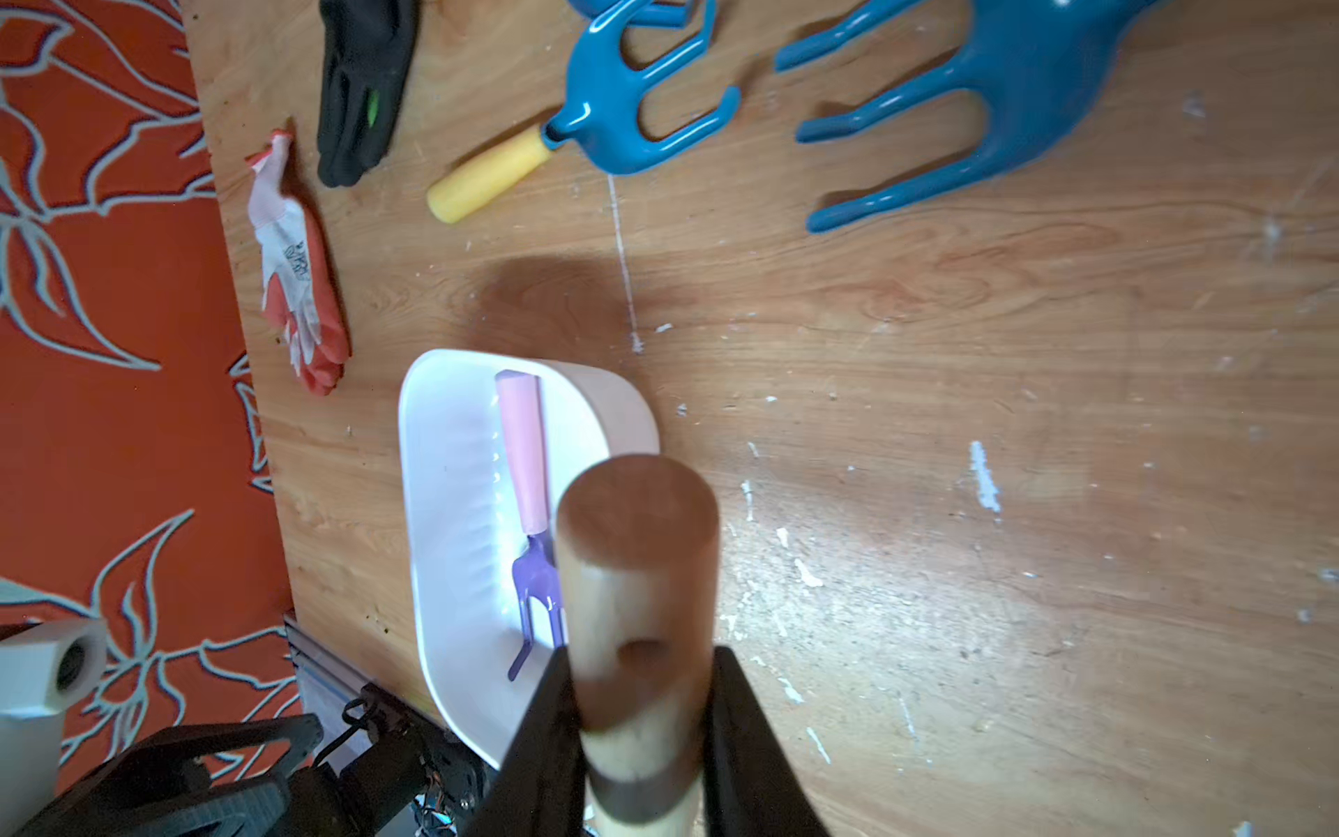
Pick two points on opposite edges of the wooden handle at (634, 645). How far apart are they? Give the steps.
Physical span ≈ 2.0 cm
Edge pixels: (568, 645), (711, 645)
Span in the image = 711 - 568 = 143 px
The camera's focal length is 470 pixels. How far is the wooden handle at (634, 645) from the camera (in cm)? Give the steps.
Depth = focal length · physical span / span in the image = 470 · 2.0 / 143 = 6.6 cm
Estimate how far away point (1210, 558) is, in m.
0.159
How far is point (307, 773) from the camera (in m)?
0.415
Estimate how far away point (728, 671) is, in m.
0.073
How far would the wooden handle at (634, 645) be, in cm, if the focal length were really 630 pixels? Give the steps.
Depth = focal length · physical span / span in the image = 630 · 2.0 / 143 = 8.8 cm
